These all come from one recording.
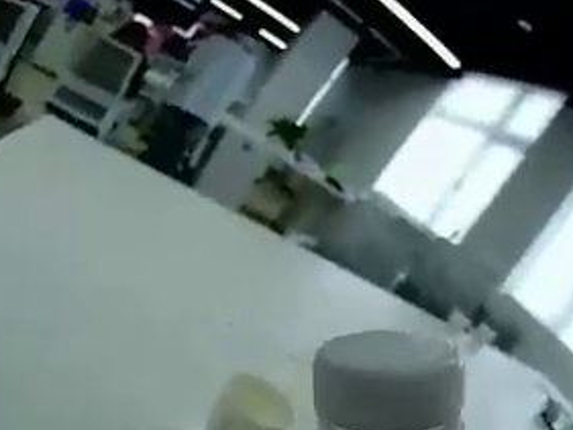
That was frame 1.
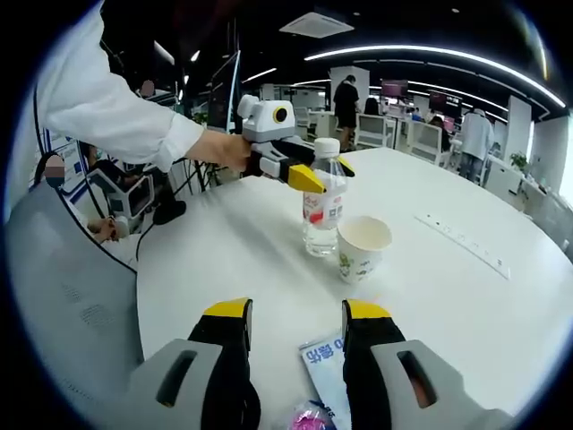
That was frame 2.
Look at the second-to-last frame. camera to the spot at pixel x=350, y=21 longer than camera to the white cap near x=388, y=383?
Yes
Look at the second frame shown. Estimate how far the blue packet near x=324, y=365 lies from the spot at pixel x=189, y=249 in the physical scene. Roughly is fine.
0.3 metres
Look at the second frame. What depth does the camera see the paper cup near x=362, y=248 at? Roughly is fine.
0.2 metres
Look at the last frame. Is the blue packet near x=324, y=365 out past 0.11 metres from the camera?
Yes
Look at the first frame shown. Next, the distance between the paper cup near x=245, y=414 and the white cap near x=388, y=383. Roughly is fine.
0.3 metres
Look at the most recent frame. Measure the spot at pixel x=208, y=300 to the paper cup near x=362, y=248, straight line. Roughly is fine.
0.2 metres
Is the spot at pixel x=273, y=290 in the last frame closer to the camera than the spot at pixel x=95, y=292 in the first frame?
Yes
